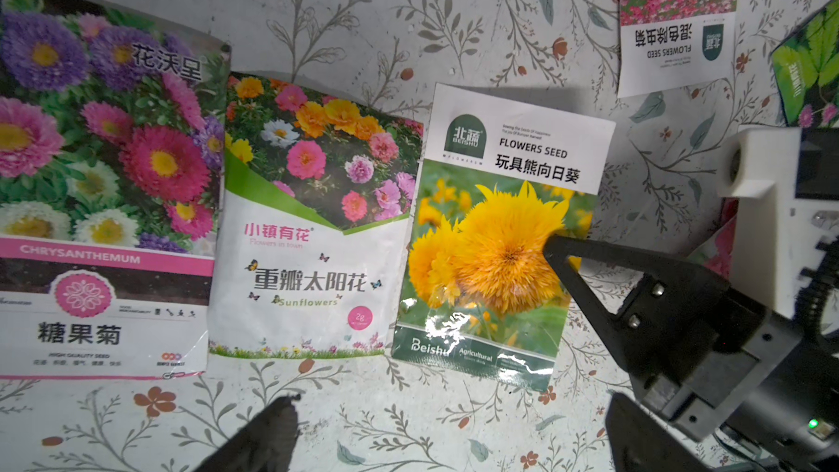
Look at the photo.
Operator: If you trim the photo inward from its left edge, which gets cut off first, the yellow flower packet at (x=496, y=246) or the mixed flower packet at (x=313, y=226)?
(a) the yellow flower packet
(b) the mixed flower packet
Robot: b
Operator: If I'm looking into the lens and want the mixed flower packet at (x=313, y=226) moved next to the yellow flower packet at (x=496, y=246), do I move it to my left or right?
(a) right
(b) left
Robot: b
